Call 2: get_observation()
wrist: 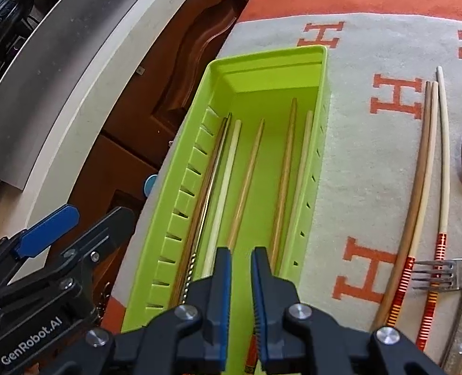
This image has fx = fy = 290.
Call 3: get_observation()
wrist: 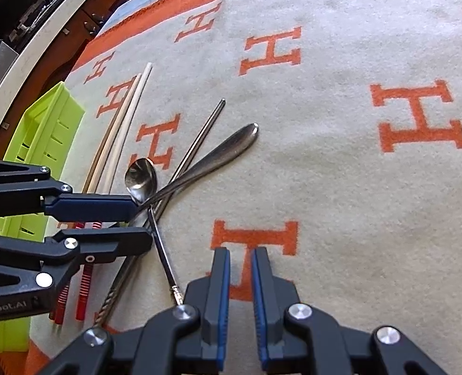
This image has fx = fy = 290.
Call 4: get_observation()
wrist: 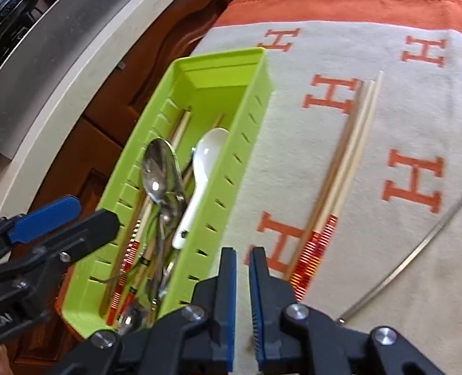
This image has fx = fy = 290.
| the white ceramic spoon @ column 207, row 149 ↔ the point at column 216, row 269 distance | 4 inches |
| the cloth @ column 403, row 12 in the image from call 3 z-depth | 6 inches |
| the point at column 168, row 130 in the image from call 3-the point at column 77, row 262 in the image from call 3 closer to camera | the point at column 77, row 262 in the image from call 3 |
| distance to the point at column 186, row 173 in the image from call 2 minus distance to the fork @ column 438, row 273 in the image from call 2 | 4 inches |
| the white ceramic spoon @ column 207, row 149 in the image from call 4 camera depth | 11 inches |
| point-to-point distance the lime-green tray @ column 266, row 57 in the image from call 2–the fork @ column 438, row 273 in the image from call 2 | 9 inches |
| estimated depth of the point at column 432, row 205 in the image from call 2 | 7 inches |
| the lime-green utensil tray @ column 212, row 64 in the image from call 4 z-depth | 11 inches |
